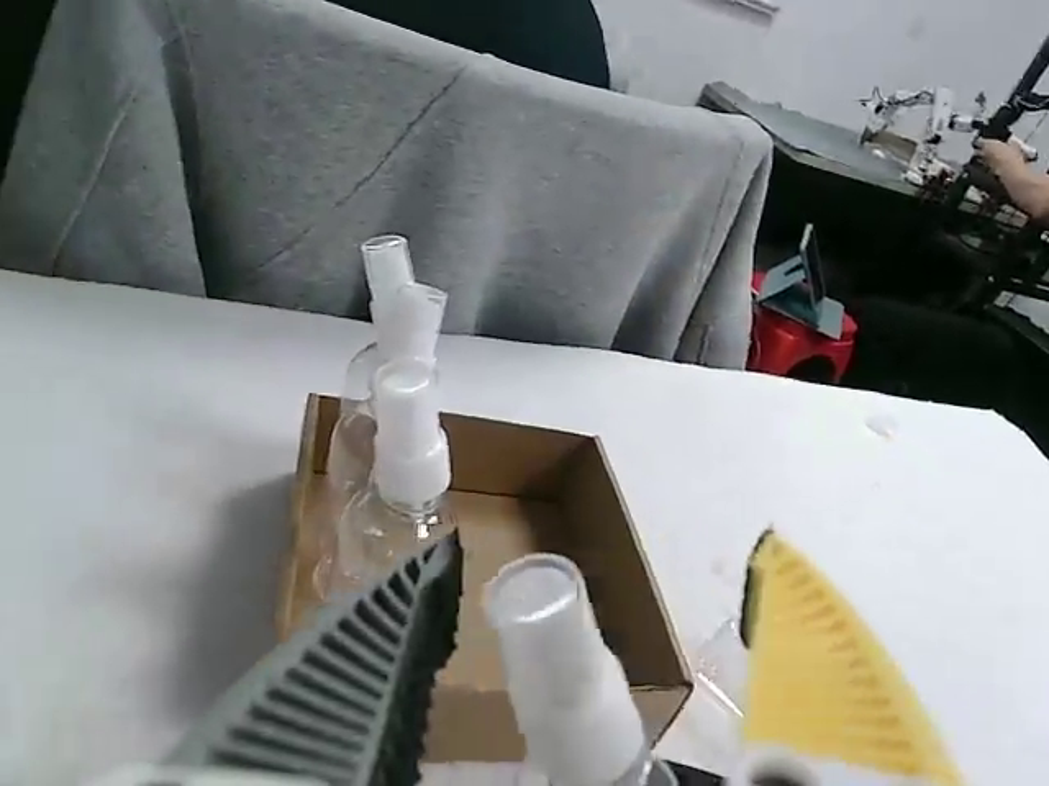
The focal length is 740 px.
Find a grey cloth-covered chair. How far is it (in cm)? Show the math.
Position in the image: (412, 180)
Endpoints: (20, 115), (760, 219)
Size in the image = sqrt((760 - 20)^2 + (219 - 115)^2) = 747 px
True size ≈ 47.5 cm
Distance = focal length * true size / size in the image = 740 * 47.5 / 747 = 47.1 cm
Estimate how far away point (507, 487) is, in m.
0.38
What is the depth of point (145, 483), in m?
0.33
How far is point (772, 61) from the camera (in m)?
2.42
